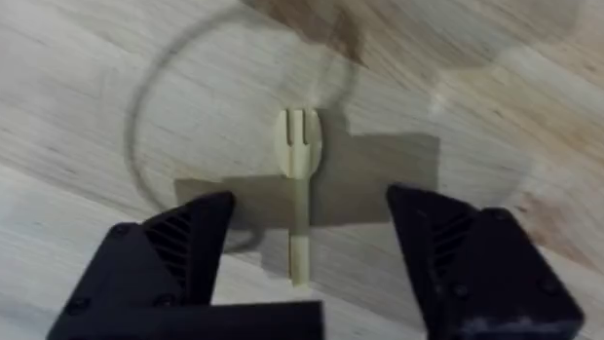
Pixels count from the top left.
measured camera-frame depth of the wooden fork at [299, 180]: 0.196 m
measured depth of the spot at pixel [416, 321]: 0.243 m
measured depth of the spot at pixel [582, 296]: 0.236 m
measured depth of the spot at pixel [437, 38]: 0.174 m
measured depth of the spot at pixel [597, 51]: 0.177 m
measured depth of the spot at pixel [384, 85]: 0.182 m
